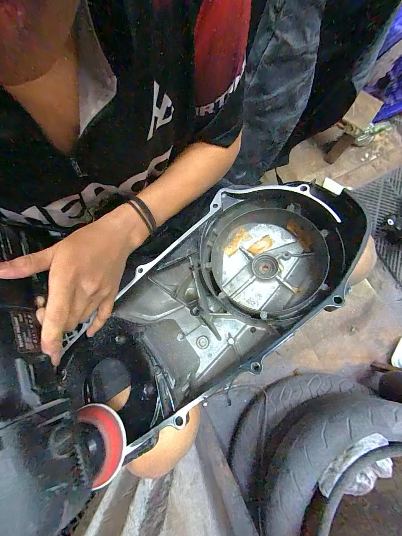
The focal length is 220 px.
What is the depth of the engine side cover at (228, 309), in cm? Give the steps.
Opposite edges: (75, 405), (344, 189)
True span ≈ 43.7 cm
Apparent span = √((344 - 75)² + (405 - 189)²) = 345 px
Depth = focal length × true span / apparent span = 220 × 43.7 / 345 = 27.9 cm
